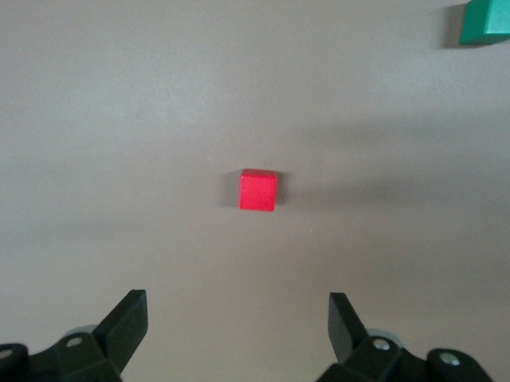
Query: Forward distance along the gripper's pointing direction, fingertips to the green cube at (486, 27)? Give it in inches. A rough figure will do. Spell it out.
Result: Nine inches
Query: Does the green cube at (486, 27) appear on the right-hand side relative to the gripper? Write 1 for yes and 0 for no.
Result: 1
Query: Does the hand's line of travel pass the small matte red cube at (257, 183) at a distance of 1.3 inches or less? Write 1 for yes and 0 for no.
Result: 0
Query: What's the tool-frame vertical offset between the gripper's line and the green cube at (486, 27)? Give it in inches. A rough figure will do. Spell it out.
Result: Ten inches up
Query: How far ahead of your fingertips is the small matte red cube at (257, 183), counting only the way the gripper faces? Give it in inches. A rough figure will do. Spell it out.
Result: Ten inches
